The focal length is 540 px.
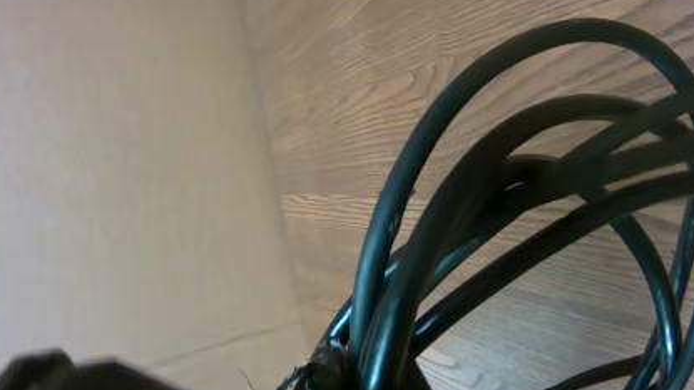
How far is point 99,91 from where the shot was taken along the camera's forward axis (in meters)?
0.844

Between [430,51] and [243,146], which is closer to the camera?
[430,51]

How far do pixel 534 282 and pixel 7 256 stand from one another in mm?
732

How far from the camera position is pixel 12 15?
2.609 ft

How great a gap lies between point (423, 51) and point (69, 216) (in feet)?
2.018

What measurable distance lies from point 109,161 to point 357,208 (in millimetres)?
420

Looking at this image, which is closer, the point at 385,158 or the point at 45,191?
the point at 385,158

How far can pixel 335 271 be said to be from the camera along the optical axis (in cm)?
78.7

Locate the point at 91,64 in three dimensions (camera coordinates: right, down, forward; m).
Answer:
(-0.390, -0.200, 0.838)

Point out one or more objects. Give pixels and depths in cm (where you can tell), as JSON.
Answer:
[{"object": "cables", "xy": [515, 176]}, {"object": "pale wall", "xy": [47, 121], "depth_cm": 81.7}]

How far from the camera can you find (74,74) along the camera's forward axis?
83.0 centimetres

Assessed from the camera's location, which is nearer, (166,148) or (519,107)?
(519,107)

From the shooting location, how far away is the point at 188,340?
0.897m

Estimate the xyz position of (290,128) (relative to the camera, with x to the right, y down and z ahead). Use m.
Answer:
(-0.086, -0.104, 0.837)

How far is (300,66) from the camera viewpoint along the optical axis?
29.61 inches

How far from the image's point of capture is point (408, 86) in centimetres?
51.6

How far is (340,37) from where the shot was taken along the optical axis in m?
0.624

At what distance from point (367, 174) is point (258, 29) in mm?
392
